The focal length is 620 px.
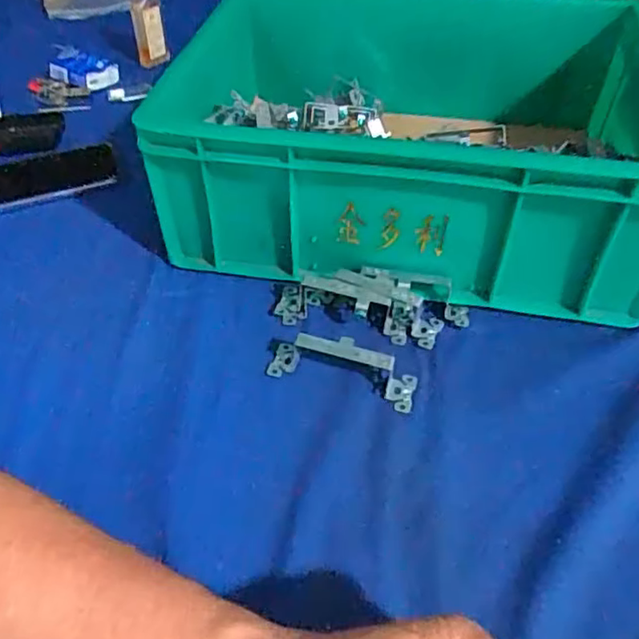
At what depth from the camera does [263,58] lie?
65.4cm

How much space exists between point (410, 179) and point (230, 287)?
0.184m

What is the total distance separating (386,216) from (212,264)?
16.0 centimetres

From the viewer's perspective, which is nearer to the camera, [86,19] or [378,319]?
[378,319]

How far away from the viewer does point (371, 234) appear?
0.472 m

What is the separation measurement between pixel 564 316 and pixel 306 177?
22.8cm

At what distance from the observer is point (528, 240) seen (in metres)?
0.452

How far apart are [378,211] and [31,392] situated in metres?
0.338

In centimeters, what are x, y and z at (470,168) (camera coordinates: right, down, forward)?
(9.9, -10.0, 40.3)

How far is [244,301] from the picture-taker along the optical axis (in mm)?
512

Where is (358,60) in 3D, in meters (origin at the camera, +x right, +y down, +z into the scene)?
(0.044, -0.289, 0.665)

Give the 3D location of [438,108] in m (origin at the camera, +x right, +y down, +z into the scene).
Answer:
(0.143, -0.256, 0.731)

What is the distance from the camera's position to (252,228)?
1.601 ft

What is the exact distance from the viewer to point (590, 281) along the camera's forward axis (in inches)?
18.26

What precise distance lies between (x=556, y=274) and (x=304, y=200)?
0.197m

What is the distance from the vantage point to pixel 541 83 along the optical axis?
26.32 inches

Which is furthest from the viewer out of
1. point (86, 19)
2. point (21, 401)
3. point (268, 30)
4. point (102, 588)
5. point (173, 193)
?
point (86, 19)

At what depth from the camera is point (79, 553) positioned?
0.306 metres

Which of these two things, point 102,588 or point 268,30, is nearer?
point 102,588

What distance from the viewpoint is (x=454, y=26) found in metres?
0.607

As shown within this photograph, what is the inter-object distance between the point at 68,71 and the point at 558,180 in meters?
0.580

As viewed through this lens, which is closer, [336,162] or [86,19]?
[336,162]

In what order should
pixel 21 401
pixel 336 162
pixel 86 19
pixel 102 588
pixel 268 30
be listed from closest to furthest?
pixel 102 588 < pixel 336 162 < pixel 21 401 < pixel 268 30 < pixel 86 19
